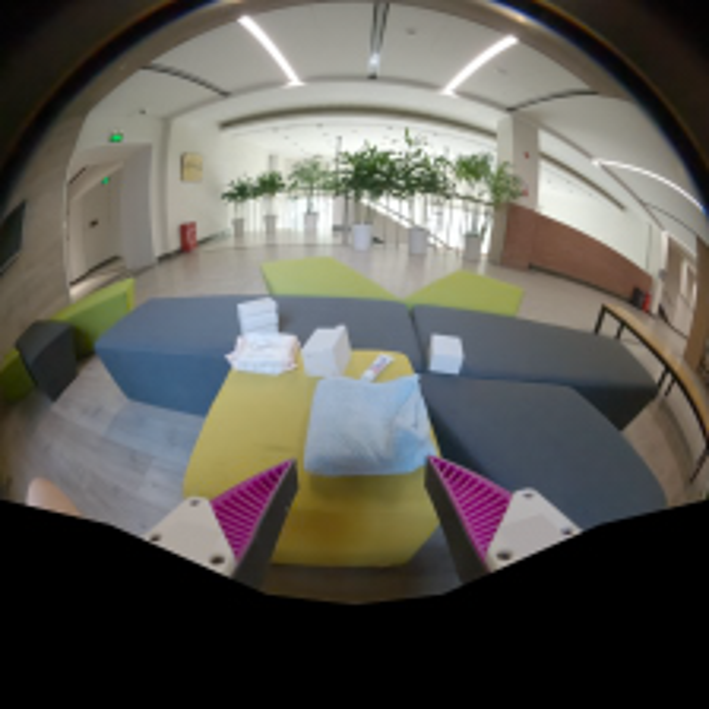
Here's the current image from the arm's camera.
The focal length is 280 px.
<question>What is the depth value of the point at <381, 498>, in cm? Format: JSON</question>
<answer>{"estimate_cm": 36.3}</answer>
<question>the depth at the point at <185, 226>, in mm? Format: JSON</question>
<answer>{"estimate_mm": 4244}</answer>
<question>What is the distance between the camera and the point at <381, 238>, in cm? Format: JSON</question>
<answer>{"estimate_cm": 497.1}</answer>
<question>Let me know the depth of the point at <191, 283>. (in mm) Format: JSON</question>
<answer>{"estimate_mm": 2860}</answer>
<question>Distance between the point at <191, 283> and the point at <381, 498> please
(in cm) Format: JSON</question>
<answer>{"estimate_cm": 338.5}</answer>
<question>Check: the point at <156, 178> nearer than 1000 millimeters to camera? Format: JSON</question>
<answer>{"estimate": false}</answer>
